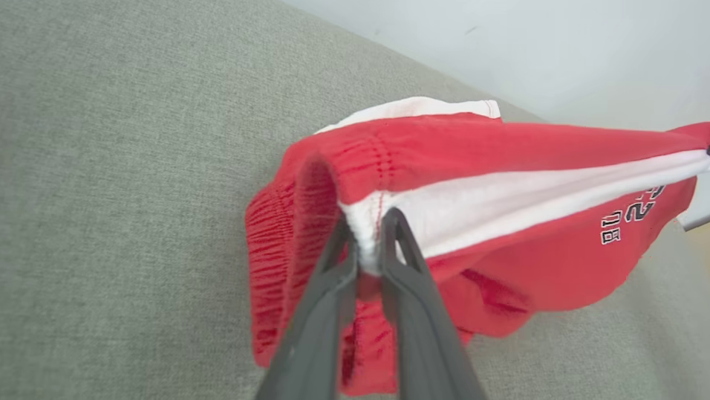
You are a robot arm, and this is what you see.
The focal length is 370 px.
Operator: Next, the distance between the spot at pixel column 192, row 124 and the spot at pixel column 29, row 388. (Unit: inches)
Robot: roughly 4.6 inches
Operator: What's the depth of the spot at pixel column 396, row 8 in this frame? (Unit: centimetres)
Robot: roughly 45.0 centimetres
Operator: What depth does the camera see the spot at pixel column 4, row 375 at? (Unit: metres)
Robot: roughly 0.109 metres
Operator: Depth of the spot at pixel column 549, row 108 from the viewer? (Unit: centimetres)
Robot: roughly 63.7 centimetres
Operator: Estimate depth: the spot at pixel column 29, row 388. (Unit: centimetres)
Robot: roughly 11.1 centimetres
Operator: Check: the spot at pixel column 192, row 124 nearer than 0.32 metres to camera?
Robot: yes
